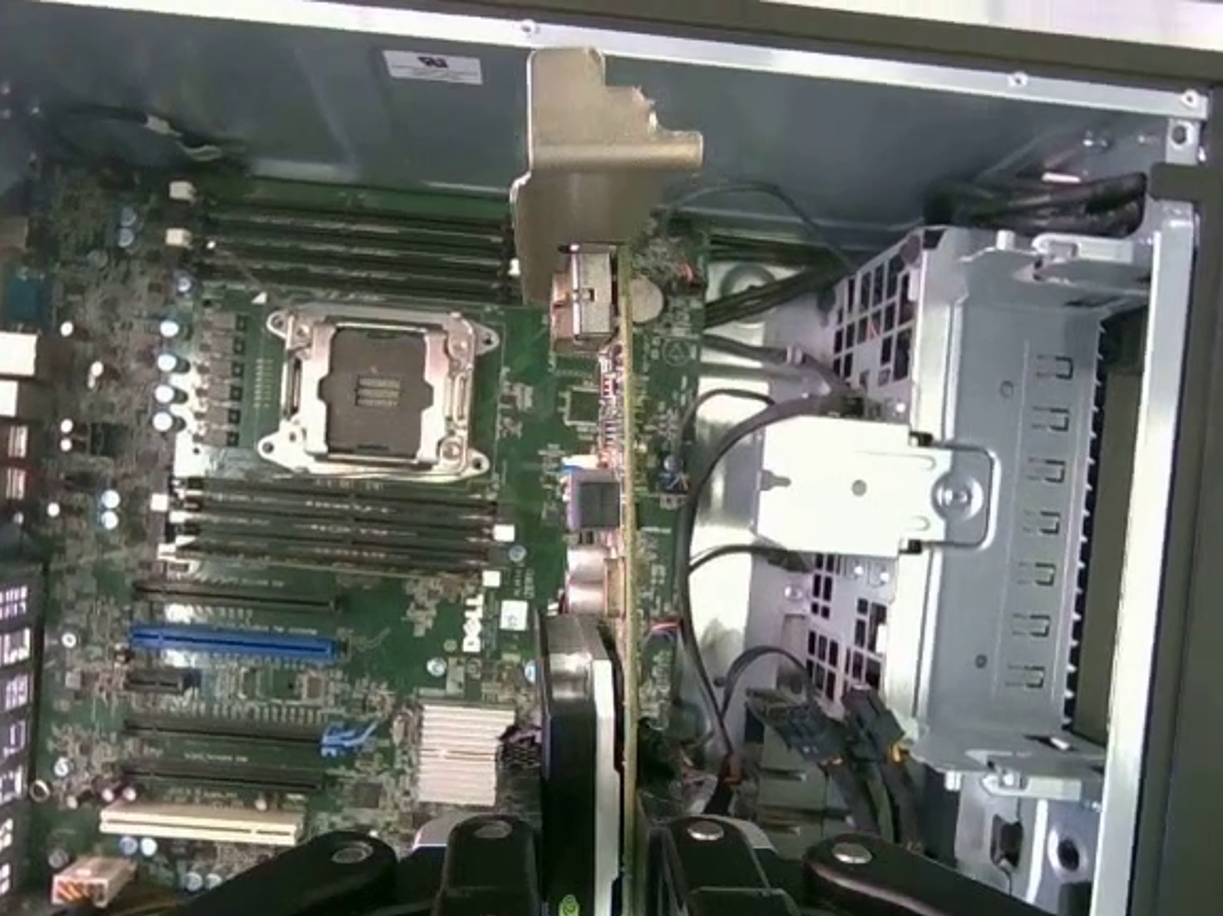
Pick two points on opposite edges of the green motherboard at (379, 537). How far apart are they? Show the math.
True size ≈ 28.3 cm
Opposite edges: (40, 526), (672, 548)
Size in the image = √((672 - 40)² + (548 - 526)²) = 632 px
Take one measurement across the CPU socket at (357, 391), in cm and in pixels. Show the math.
True size ≈ 8.3 cm
Opposite edges: (282, 386), (470, 399)
Size in the image = √((470 - 282)² + (399 - 386)²) = 188 px
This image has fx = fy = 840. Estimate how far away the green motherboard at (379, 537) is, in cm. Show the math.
Depth = focal length · true size / size in the image = 840 · 28.3 / 632 = 37.6 cm
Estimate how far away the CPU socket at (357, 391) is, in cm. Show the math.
Depth = focal length · true size / size in the image = 840 · 8.3 / 188 = 37.1 cm
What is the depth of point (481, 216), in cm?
36.9
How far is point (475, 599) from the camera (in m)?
0.376
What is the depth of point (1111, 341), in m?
0.300
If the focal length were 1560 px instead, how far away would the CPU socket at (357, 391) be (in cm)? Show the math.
Depth = focal length · true size / size in the image = 1560 · 8.3 / 188 = 68.9 cm
